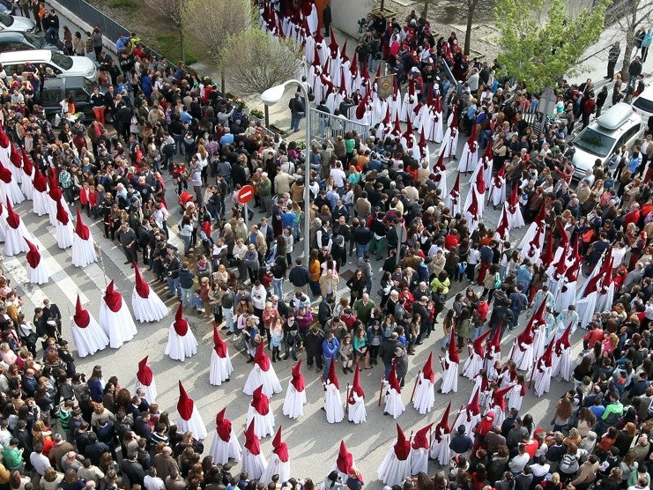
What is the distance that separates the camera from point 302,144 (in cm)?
2257

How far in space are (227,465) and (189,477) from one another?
1.89 metres

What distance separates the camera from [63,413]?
13.9 m

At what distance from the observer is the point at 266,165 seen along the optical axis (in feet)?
66.3

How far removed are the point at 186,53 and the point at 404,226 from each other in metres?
13.1

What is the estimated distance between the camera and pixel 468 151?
73.6 feet

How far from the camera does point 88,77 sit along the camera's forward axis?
2452 cm

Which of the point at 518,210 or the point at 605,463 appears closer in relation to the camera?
the point at 605,463

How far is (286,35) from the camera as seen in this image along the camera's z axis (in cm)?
2806

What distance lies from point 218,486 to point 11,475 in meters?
3.30

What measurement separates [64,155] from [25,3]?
11.2 metres

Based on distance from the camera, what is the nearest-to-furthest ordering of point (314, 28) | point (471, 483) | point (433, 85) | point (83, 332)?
point (471, 483) < point (83, 332) < point (433, 85) < point (314, 28)

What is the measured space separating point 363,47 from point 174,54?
659 cm

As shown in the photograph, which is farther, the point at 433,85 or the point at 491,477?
the point at 433,85

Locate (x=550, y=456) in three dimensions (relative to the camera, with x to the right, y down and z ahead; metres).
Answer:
(3.40, 3.21, 13.46)

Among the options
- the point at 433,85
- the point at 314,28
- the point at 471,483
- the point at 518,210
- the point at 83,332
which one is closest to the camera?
the point at 471,483

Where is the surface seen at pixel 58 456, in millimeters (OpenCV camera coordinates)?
(-4071, 3219, 13166)

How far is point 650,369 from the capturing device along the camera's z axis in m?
15.1

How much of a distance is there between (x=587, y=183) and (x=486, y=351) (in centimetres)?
623

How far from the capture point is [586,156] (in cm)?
2204

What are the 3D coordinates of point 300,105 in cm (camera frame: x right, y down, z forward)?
(-71, -387, 2407)

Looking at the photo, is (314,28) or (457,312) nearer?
(457,312)

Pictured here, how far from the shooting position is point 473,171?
74.7ft
